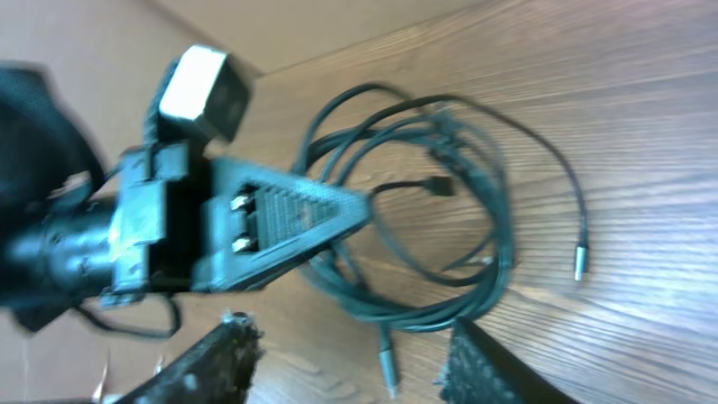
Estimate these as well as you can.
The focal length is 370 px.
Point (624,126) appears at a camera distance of 346 millimeters.
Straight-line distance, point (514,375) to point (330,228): 126 millimeters.
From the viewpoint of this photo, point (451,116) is 482 millimeters away.
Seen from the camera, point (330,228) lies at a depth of 181 millimeters.
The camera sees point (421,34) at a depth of 566 millimeters.
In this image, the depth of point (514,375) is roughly 64 millimeters.
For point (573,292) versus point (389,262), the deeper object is point (389,262).
